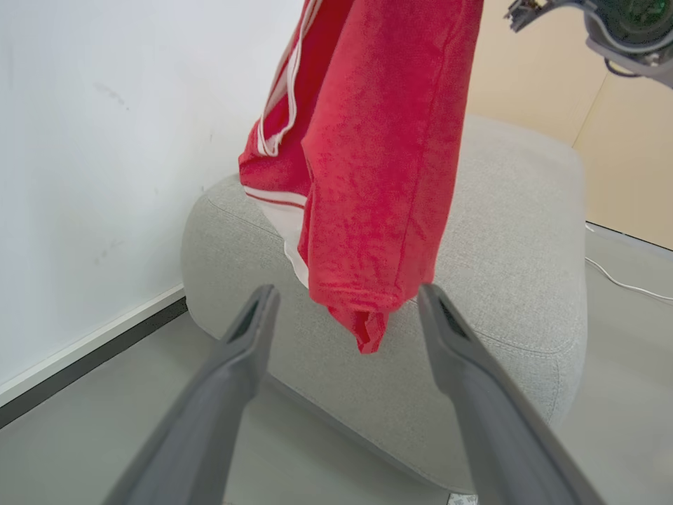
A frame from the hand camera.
<question>In this image, which is closer: the sofa located at <507, 267> or the surface at <420, 487>? Reply in plain English.</question>
<answer>The sofa located at <507, 267> is closest.</answer>
<question>In this image, which is closer: the surface at <163, 437> or the surface at <344, 416>? Reply in plain English.</question>
<answer>The surface at <163, 437> is closest.</answer>
<question>In this image, which is closer: the surface at <533, 384> or the surface at <39, 485>? Reply in plain English.</question>
<answer>The surface at <533, 384> is closest.</answer>
<question>In this image, which is closer: the surface at <193, 304> or the surface at <505, 436>? Reply in plain English.</question>
<answer>The surface at <505, 436> is closest.</answer>
<question>I want to know how far the surface at <533, 384> is from the sofa located at <507, 267>. Reply in plain English.</question>
<answer>That's roughly 13 centimeters.</answer>
<question>How much is the distance from the surface at <163, 437> to the surface at <420, 487>? Reply in plain English.</question>
<answer>It's about 57 centimeters.</answer>
<question>Compute the norm of the vector from the surface at <193, 304> to the surface at <344, 416>. Reply in plain English.</question>
<answer>roughly 29 centimeters</answer>
<question>How much distance lies between the surface at <505, 436> and the surface at <39, 485>, point to point? Reply in plain English.</question>
<answer>64 centimeters or so.</answer>
